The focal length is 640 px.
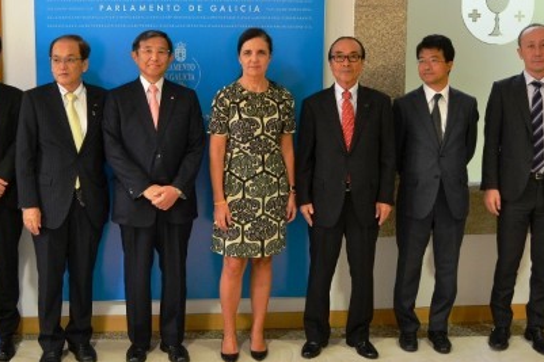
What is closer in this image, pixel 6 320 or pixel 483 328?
pixel 6 320

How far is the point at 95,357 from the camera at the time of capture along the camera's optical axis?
3259 mm

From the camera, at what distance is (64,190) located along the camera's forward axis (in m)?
3.05

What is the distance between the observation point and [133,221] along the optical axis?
3.13 metres

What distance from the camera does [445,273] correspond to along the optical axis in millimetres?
3506

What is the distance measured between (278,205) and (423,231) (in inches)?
33.0

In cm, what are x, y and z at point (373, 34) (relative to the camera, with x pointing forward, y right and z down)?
(366, 58, -84)

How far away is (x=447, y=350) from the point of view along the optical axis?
3514 mm

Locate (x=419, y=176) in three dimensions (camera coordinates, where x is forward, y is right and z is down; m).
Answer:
(3.38, 0.76, -0.02)

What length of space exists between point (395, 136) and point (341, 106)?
378 millimetres

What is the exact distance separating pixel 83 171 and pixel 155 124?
425 millimetres

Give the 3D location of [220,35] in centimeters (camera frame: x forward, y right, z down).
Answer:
(356, -29, -82)

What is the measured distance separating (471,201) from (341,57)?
1331 millimetres

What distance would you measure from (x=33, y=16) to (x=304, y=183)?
1.76 m

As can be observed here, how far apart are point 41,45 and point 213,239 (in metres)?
1.45

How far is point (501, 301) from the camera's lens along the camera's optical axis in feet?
11.8

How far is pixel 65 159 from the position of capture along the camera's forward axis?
3.05 metres

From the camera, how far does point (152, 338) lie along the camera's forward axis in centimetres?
364

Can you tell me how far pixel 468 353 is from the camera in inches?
139

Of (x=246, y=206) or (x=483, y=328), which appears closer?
(x=246, y=206)
